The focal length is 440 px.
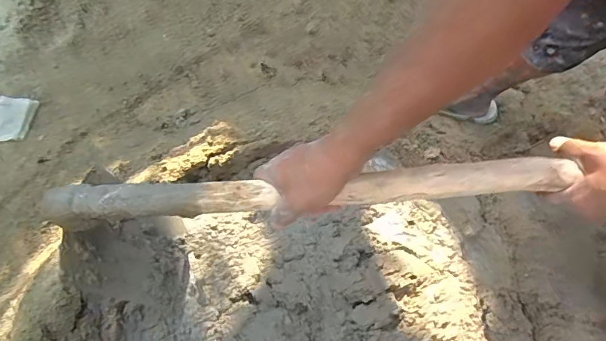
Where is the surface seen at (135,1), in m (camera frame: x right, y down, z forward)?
(-0.497, -0.499, 1.312)

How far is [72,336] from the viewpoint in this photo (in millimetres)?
703

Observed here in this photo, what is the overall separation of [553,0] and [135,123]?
1.048 meters

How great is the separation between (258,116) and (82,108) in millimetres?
558

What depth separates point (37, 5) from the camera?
4.408 ft

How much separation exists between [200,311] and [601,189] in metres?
0.640

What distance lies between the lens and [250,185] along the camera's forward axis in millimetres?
513

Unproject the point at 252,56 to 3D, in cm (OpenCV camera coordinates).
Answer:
(-14.3, -31.8, 123.8)

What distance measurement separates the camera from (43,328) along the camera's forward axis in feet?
2.208

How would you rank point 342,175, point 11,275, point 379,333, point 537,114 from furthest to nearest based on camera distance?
1. point 537,114
2. point 11,275
3. point 379,333
4. point 342,175

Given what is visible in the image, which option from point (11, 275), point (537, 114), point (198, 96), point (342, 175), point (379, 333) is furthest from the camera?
point (198, 96)

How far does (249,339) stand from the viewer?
75.4cm

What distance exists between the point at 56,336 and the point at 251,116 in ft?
1.812

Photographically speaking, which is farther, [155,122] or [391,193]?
[155,122]

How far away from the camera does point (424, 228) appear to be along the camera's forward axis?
832 millimetres

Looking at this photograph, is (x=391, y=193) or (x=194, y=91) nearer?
(x=391, y=193)

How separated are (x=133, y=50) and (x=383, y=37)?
71.4 cm

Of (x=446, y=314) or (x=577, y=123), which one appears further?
(x=577, y=123)

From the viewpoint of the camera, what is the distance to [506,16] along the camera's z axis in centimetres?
34.0

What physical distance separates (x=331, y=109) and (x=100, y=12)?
85.2 cm

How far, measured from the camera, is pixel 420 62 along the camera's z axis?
37.5 cm

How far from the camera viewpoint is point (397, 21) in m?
1.167

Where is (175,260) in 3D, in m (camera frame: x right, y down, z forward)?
(-0.220, 0.155, 0.763)
